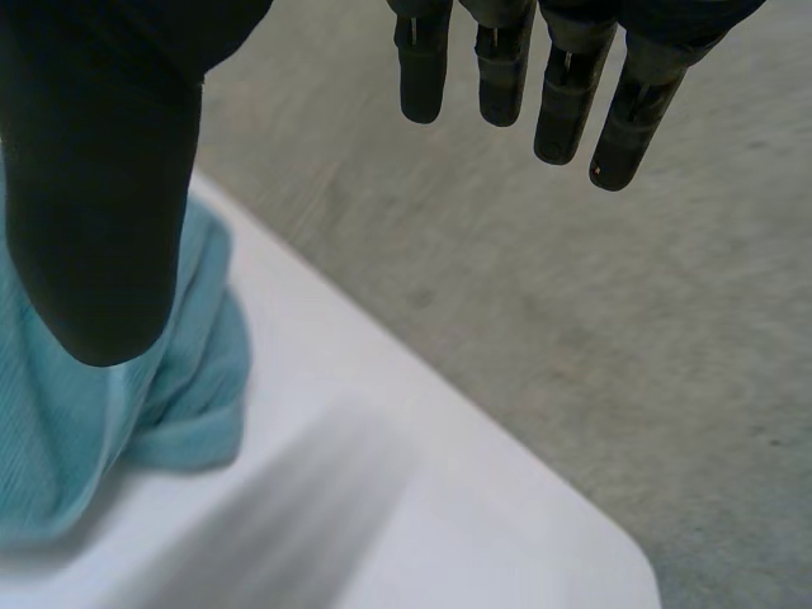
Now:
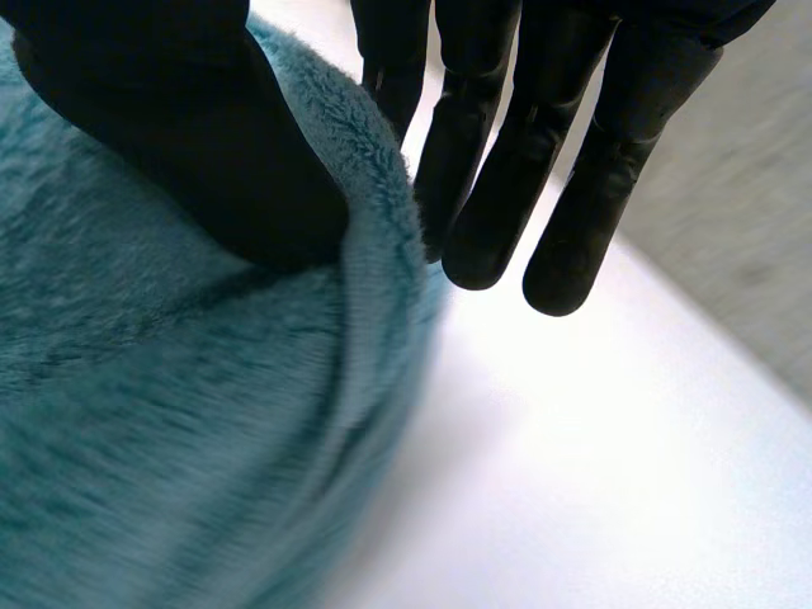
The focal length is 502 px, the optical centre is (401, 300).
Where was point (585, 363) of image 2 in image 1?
[268, 400]
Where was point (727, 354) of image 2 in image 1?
[410, 367]
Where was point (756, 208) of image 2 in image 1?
[416, 245]
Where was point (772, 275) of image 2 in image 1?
[434, 298]
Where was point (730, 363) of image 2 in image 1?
[411, 375]
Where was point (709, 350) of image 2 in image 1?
[394, 367]
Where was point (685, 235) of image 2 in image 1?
[371, 269]
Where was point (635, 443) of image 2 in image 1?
[313, 464]
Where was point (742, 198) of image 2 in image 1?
[405, 237]
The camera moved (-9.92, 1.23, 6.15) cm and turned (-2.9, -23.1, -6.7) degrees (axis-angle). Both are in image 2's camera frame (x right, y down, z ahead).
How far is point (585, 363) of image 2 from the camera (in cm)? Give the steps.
Same point in image 1: (268, 400)
Lens distortion: small
Without the rotation = (268, 400) rotated by (2.9, 23.1, 6.7) degrees = (465, 367)
Shift in x = 465 - 585 = -120 px
Pixels from centre = 465 - 401 = 64 px
Depth = (focal length * move right - pixels from centre * move ahead) / shift = (502 * (-9.92) - 64 * 6.15) / (-120) = (-4979.84 - 393.6) / (-120) = -5373.44 / (-120) = 44.8 cm
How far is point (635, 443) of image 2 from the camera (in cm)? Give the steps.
Same point in image 1: (313, 464)
Lens distortion: small
Without the rotation = (313, 464) rotated by (2.9, 23.1, 6.7) degrees = (501, 437)
Shift in x = 501 - 635 = -134 px
Pixels from centre = 501 - 401 = 100 px
Depth = (focal length * move right - pixels from centre * move ahead) / shift = (502 * (-9.92) - 100 * 6.15) / (-134) = (-4979.84 - 615) / (-134) = -5594.84 / (-134) = 41.8 cm
